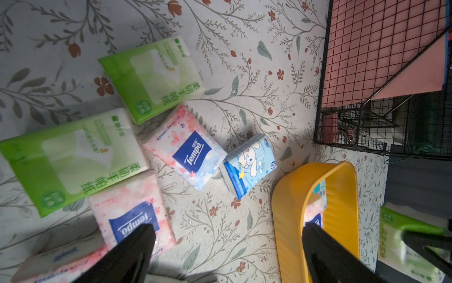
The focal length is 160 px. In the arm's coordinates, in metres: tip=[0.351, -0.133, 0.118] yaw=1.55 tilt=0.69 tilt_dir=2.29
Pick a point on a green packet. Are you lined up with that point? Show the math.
Green packet: at (71, 159)
Going straight down, the gripper lands at: (178, 186)
Gap right in the picture: about -0.084 m
Gap up in the picture: about 0.038 m
Picture right, in the arm's axes = (cos(yaw), sin(yaw)) = (cos(1.55), sin(1.55)) = (0.021, 1.000)
Picture up, in the arm's axes = (-sin(yaw), cos(yaw)) = (-1.000, 0.021)
Move = gap right * picture right + gap up * picture up = -0.084 * (0.021, 1.000) + 0.038 * (-1.000, 0.021) = (-0.040, -0.083) m
New position = tip + move = (0.351, -0.133) + (-0.040, -0.083) = (0.311, -0.216) m
Distance to move = sqrt((-0.040)^2 + (-0.083)^2) = 0.092 m
Lined up (within 0.02 m)? 0.092 >= 0.02, so no
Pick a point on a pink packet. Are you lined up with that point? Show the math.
Pink packet: at (129, 204)
Going straight down, the gripper lands at: (178, 186)
Gap right in the picture: about -0.049 m
Gap up in the picture: about 0.000 m
Picture right, in the arm's axes = (cos(yaw), sin(yaw)) = (cos(1.55), sin(1.55)) = (0.021, 1.000)
Picture up, in the arm's axes = (-sin(yaw), cos(yaw)) = (-1.000, 0.021)
Move = gap right * picture right + gap up * picture up = -0.049 * (0.021, 1.000) + 0.000 * (-1.000, 0.021) = (-0.001, -0.049) m
New position = tip + move = (0.351, -0.133) + (-0.001, -0.049) = (0.350, -0.182) m
Distance to move = sqrt((-0.001)^2 + (-0.049)^2) = 0.049 m
Lined up (within 0.02 m)? 0.049 >= 0.02, so no
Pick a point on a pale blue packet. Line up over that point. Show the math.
Pale blue packet: at (248, 163)
Going straight down, the gripper lands at: (178, 186)
Gap right in the picture: about 0.080 m
Gap up in the picture: about 0.023 m
Picture right, in the arm's axes = (cos(yaw), sin(yaw)) = (cos(1.55), sin(1.55)) = (0.021, 1.000)
Picture up, in the arm's axes = (-sin(yaw), cos(yaw)) = (-1.000, 0.021)
Move = gap right * picture right + gap up * picture up = 0.080 * (0.021, 1.000) + 0.023 * (-1.000, 0.021) = (-0.021, 0.080) m
New position = tip + move = (0.351, -0.133) + (-0.021, 0.080) = (0.330, -0.053) m
Distance to move = sqrt((-0.021)^2 + 0.080^2) = 0.083 m
Already lined up (within 0.02 m)? 0.083 >= 0.02, so no
